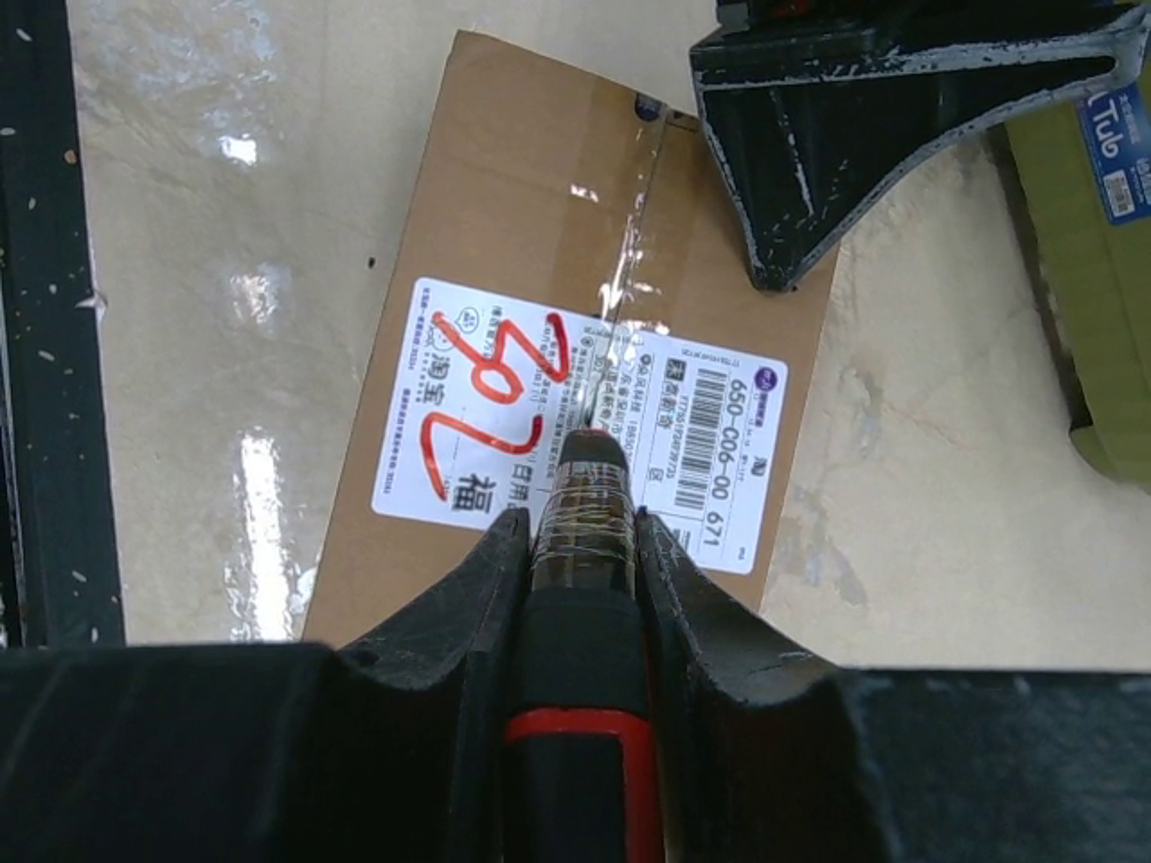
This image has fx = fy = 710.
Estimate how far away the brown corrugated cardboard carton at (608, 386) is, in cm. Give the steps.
True size ≈ 14.3 cm
Endpoints: (378, 333), (797, 431)
Size in the image = √((797 − 378)² + (431 − 333)²) = 430 px
Depth = focal length × true size ÷ size in the image = 710 × 14.3 ÷ 430 = 23.6 cm
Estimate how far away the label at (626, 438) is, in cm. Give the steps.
True size ≈ 12.8 cm
Endpoints: (392, 394), (770, 466)
Size in the image = √((770 − 392)² + (466 − 394)²) = 385 px
Depth = focal length × true size ÷ size in the image = 710 × 12.8 ÷ 385 = 23.6 cm
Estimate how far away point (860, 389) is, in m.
0.36
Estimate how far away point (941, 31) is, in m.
0.16
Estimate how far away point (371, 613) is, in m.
0.22
